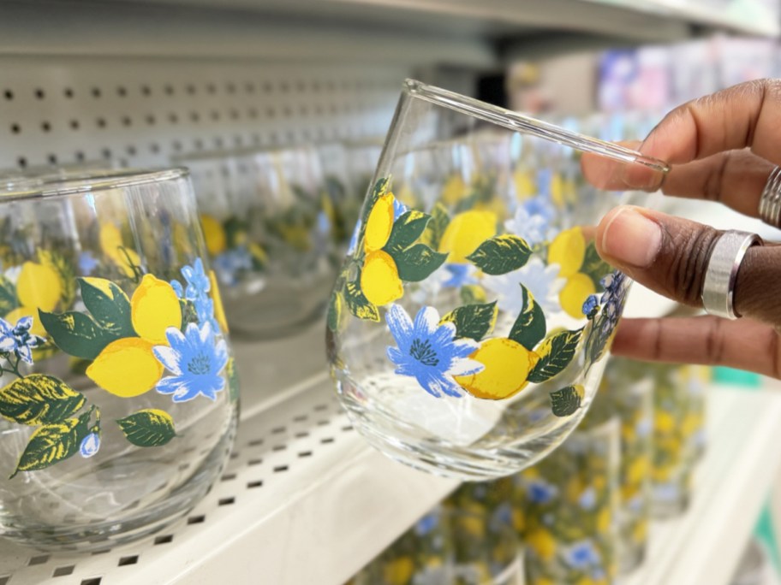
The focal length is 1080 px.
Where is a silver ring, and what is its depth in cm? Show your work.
Position in the image: (725, 272)
Endpoints: (712, 314), (737, 232)
Span in pixels = sqrt((737 - 712)**2 + (314 - 232)**2) = 86 px
Physical span ~ 2.3 cm
Distance from the camera = focal length * physical span / span in pixels = 1080 * 2.3 / 86 = 28.9 cm
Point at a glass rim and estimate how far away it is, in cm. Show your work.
Position in the image: (527, 125)
Endpoints: (403, 86), (668, 168)
Span in pixels = sqrt((668 - 403)**2 + (168 - 86)**2) = 277 px
Physical span ~ 7.2 cm
Distance from the camera = focal length * physical span / span in pixels = 1080 * 7.2 / 277 = 28.1 cm
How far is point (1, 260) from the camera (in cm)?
28.1
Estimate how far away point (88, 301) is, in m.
0.272
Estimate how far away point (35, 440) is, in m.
0.268
